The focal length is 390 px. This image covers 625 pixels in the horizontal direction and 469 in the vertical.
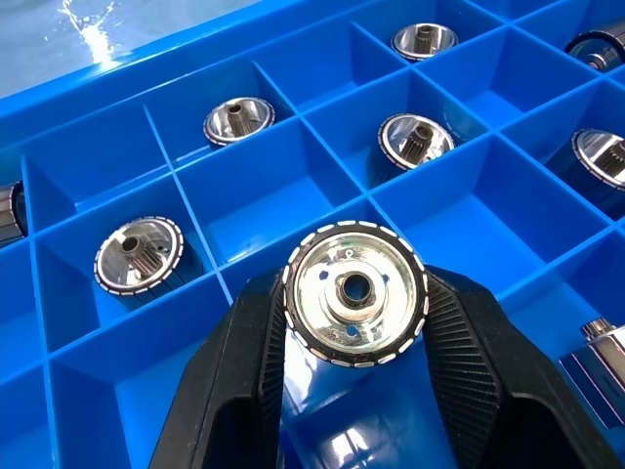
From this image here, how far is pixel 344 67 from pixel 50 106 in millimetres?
137

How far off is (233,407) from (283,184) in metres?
0.127

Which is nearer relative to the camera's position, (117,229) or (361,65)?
(117,229)

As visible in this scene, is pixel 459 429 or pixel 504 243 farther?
pixel 504 243

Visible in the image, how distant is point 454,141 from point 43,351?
163mm

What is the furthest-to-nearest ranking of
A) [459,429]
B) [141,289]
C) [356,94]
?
1. [356,94]
2. [141,289]
3. [459,429]

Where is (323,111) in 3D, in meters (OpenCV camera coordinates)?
(0.007, -0.051, 0.161)

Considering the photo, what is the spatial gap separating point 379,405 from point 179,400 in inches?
2.96

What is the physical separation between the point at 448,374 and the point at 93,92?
0.164 meters

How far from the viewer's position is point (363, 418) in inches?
4.55

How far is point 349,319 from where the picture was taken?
9.0 cm

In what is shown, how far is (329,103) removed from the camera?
15.9 cm

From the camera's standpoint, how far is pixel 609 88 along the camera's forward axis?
0.146 m

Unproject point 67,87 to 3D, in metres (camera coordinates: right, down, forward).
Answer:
(-0.095, -0.058, 0.152)

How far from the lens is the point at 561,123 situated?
15.6 centimetres

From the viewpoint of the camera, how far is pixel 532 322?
132mm

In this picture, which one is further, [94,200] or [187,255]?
[94,200]

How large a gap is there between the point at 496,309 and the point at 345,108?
115mm

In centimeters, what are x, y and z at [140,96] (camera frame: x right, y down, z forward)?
(-7.1, -5.9, 16.5)

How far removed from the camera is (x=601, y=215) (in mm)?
118

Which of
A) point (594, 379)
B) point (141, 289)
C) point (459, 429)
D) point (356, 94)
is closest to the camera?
point (459, 429)

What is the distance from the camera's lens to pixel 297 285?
3.70 inches

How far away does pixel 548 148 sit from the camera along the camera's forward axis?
163 millimetres
